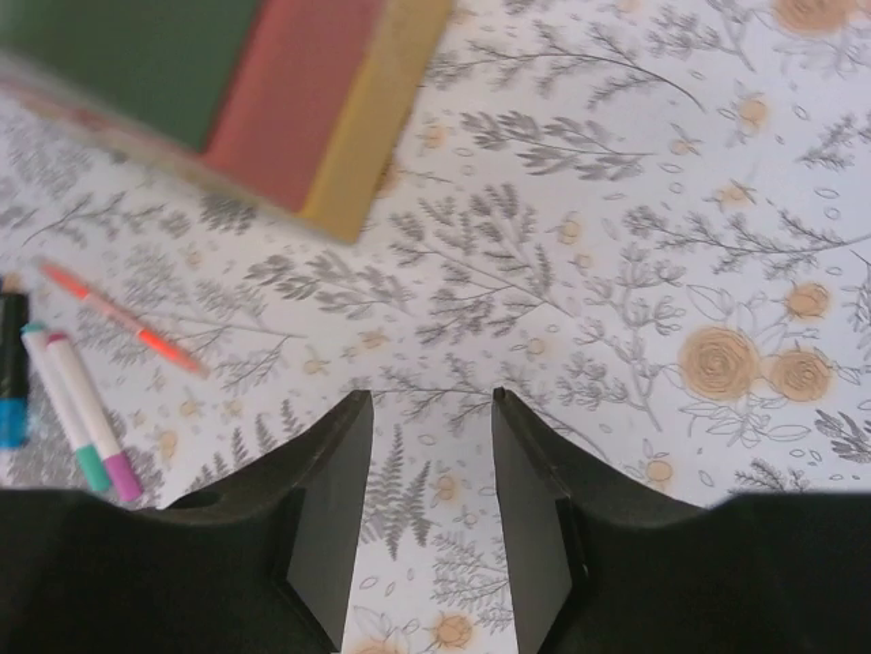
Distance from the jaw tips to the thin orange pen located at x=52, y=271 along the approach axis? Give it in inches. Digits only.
7.2
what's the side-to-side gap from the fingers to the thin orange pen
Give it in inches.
left 10.4
